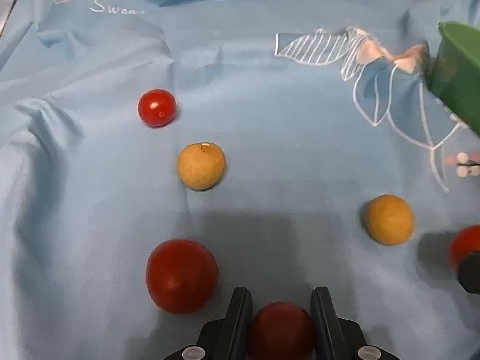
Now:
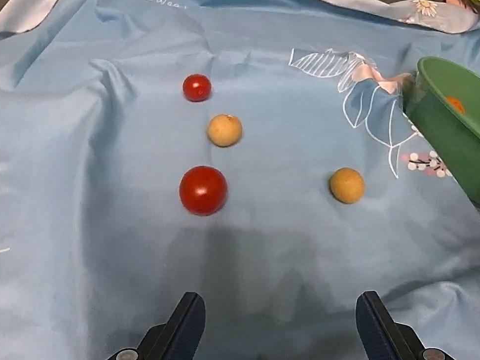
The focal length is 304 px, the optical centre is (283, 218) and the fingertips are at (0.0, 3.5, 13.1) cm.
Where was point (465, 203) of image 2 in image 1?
out of view
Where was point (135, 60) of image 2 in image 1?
[73, 89]
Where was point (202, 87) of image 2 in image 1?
[163, 106]
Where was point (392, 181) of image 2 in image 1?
[443, 198]
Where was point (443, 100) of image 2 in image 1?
out of view
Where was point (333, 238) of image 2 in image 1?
[386, 304]
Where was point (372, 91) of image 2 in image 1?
[389, 73]
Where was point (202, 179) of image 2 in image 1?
[174, 262]
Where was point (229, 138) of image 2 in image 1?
[209, 177]
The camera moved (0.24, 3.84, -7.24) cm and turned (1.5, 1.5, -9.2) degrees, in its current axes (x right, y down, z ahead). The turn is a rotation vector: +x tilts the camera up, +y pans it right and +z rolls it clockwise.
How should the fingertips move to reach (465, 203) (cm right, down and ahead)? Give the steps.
Match in image 1: out of view, so can't triangulate
Depth by eye ≈ 21.8 cm
Right of the camera ≈ 15.0 cm
Down from the camera ≈ -1.2 cm
Offset = (right, down, depth) - fingertips = (15.0, -1.2, 21.8) - (0.0, 3.5, 13.1) = (15.0, -4.7, 8.7) cm
Would the fingertips close on that exact spot? no
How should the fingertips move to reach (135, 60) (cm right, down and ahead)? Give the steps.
Match in image 1: (73, 89)
Lens distortion: too large to triangulate
Depth by eye ≈ 23.8 cm
Right of the camera ≈ -14.2 cm
Down from the camera ≈ -15.1 cm
Offset = (right, down, depth) - fingertips = (-14.2, -15.1, 23.8) - (0.0, 3.5, 13.1) = (-14.2, -18.6, 10.7) cm
Would the fingertips close on that exact spot? no
